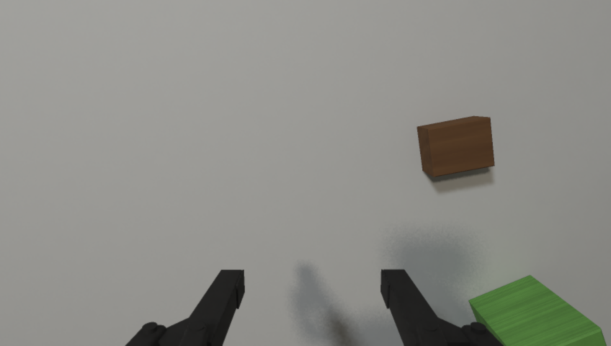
<question>Up or down relative to the camera picture to get the arm pointing at the block seen at (x=456, y=145)?
A) down B) up</question>
<answer>B) up</answer>
<question>Determine whether the surface at (x=203, y=159) is within 10 inches of the end-effector fingertips.
A) Yes B) No</question>
<answer>A) Yes</answer>
<question>Let me know the depth of the block seen at (x=456, y=145).
A) 6.5 inches B) 15.2 inches C) 10.0 inches</question>
<answer>C) 10.0 inches</answer>
<question>For alignment with the surface at (x=265, y=102), how should the TCP move across and up or down in its own frame?
A) right 1.3 inches, up 3.1 inches B) left 1.3 inches, down 3.1 inches C) right 1.3 inches, down 3.1 inches D) left 1.3 inches, up 3.1 inches</question>
<answer>D) left 1.3 inches, up 3.1 inches</answer>
